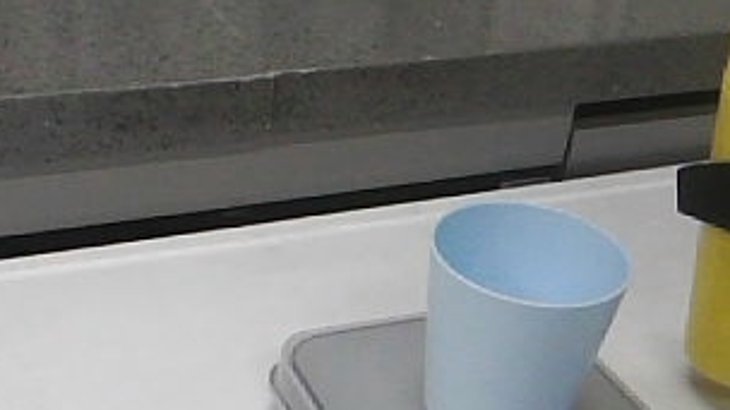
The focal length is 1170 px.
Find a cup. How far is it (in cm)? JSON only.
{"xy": [491, 360], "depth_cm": 44.1}
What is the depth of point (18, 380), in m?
0.552
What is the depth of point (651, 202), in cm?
74.1
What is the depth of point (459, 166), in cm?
73.7
